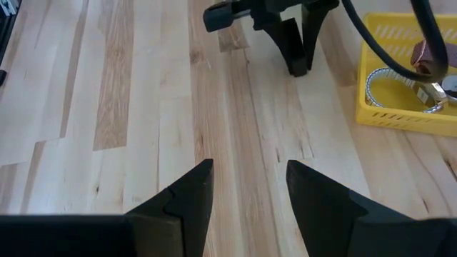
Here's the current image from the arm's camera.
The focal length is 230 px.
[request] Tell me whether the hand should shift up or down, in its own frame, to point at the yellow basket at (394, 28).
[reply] up
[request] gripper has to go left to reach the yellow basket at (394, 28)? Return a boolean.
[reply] false
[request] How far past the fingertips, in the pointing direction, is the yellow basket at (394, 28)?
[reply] ~6.6 inches
